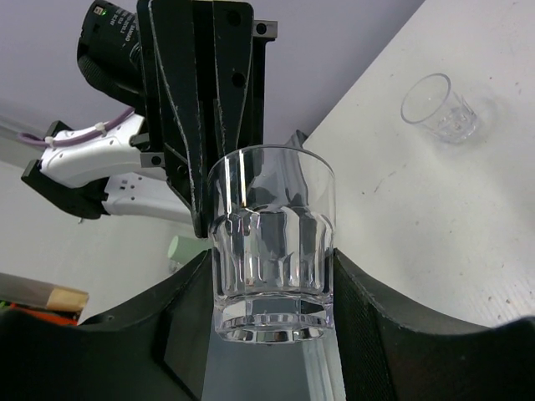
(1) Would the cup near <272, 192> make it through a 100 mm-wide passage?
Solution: yes
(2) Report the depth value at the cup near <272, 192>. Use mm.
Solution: The cup near <272, 192> appears at a camera distance of 129 mm.
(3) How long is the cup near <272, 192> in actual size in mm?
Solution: At its longest, the cup near <272, 192> measures roughly 76 mm.
